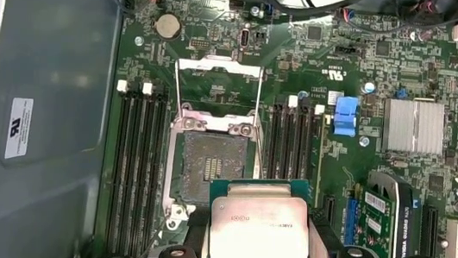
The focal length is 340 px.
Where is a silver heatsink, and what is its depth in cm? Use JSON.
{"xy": [414, 122], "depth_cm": 26.9}
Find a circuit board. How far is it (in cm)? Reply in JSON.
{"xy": [310, 64], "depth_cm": 28.6}
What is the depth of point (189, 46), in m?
0.288
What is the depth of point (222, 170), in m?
0.277
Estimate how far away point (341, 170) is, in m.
0.278
